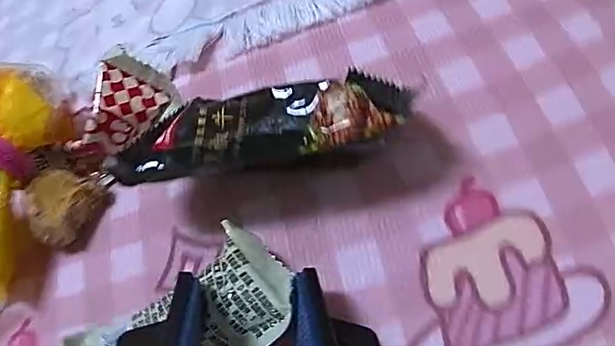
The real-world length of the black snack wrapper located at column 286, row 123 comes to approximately 0.088 metres.
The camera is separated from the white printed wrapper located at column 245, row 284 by 0.123 metres.
